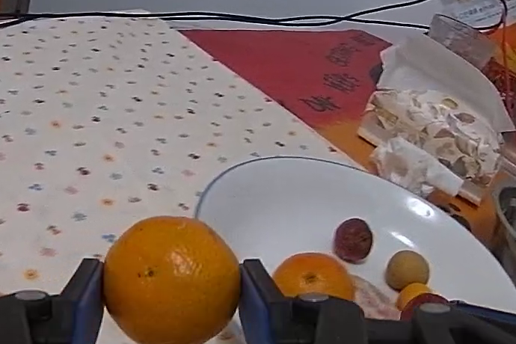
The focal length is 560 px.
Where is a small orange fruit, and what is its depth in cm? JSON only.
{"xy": [173, 283], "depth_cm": 13.4}
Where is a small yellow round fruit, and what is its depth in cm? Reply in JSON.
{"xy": [405, 267], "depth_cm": 30.4}
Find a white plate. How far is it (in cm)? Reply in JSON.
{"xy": [273, 209], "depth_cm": 33.3}
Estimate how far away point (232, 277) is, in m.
0.140
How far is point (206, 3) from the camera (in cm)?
124.6
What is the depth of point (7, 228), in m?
0.291
